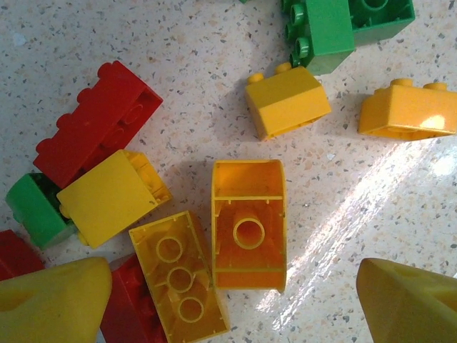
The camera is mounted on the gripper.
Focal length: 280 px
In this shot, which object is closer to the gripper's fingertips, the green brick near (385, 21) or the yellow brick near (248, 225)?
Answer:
The yellow brick.
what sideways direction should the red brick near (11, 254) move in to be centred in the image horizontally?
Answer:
Right.
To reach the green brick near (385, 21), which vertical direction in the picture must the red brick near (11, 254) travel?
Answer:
Up.
